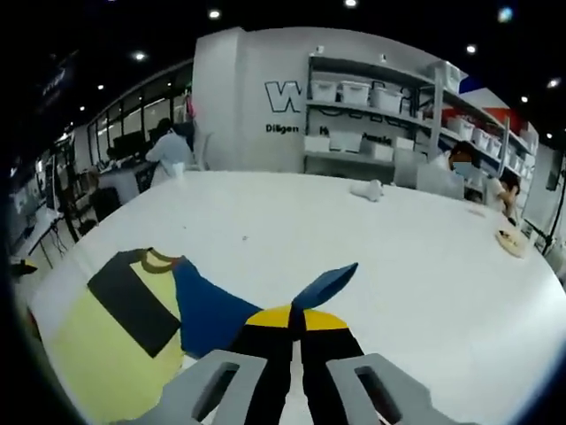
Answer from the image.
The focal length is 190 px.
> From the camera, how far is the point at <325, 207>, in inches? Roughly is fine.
I'd estimate 24 in.
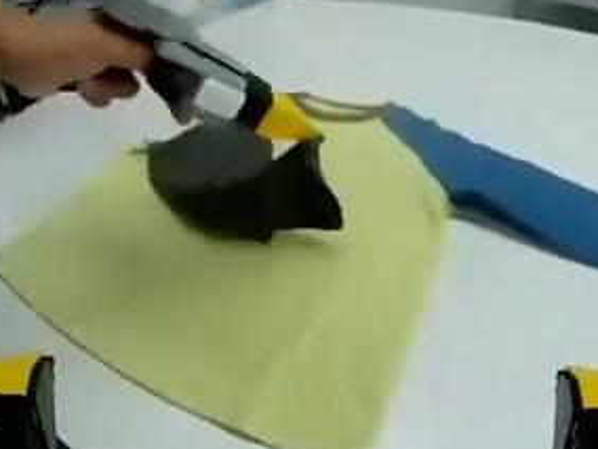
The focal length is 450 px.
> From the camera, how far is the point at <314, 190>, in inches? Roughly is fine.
I'd estimate 13 in.
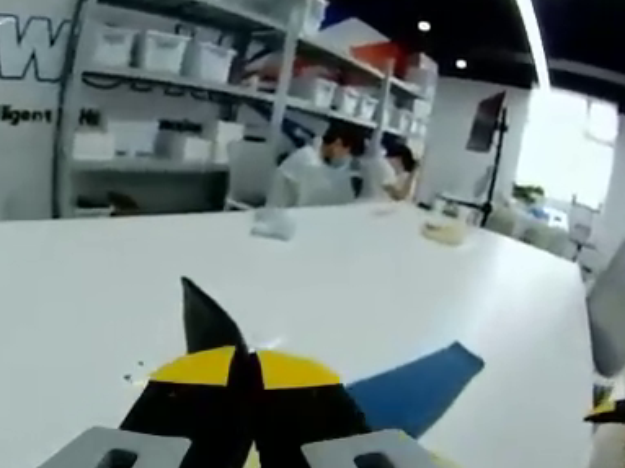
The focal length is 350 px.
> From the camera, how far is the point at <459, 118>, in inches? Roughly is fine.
I'd estimate 200 in.
